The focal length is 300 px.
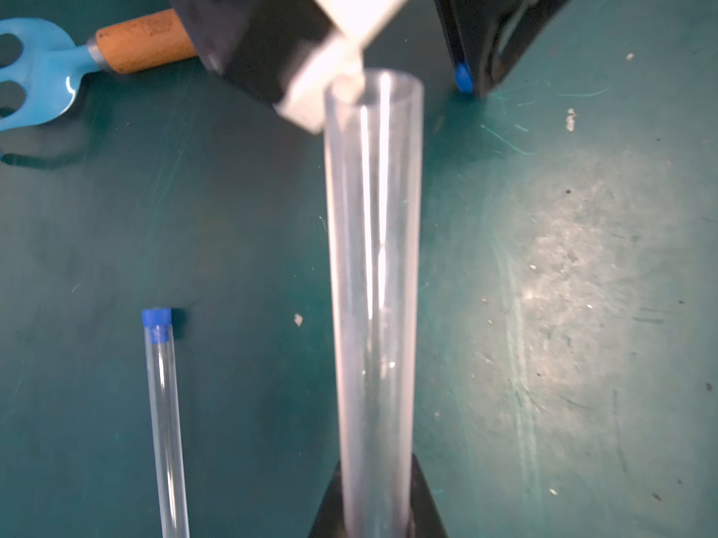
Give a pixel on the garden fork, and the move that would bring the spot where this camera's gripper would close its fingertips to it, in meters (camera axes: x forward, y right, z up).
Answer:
(16, 80), offset (0.109, -0.211, 0.164)

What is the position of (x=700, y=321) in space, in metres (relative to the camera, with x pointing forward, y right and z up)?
(0.145, 0.177, -0.025)

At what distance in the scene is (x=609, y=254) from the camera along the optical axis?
0.156 meters

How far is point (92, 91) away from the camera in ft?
0.727

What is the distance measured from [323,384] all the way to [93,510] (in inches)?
7.16

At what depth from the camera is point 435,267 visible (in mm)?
172

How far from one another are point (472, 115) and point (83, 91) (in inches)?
10.14

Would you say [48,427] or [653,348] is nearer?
[653,348]

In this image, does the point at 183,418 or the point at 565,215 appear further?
the point at 183,418

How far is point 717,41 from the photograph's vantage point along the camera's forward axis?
0.155 metres

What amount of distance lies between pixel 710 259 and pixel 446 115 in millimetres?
155

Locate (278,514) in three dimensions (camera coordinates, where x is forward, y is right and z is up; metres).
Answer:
(0.178, -0.049, -0.141)

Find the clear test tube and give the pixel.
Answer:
[373,279]

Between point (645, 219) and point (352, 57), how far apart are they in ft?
0.562

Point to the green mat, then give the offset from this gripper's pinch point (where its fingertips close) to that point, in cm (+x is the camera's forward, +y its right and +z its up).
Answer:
[601,279], offset (6.4, 12.6, 5.1)

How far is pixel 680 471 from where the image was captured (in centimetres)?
14.1

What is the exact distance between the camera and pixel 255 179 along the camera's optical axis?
19.6cm

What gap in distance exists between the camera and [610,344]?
15.2cm

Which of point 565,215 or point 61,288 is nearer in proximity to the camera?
point 565,215

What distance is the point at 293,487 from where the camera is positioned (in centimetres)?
17.8
